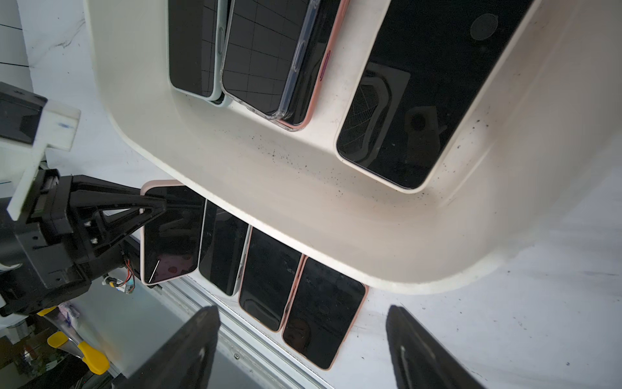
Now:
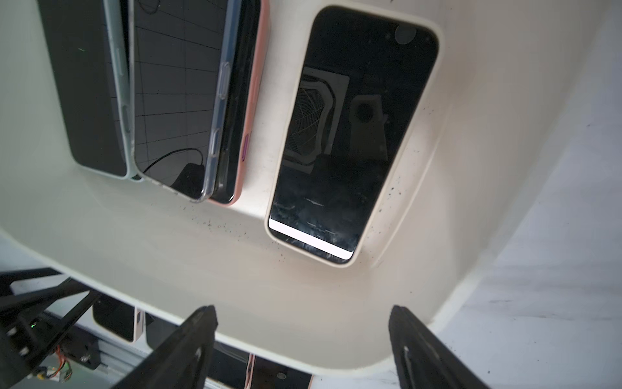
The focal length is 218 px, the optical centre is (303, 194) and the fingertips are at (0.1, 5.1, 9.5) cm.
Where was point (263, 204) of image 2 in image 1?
[329, 135]
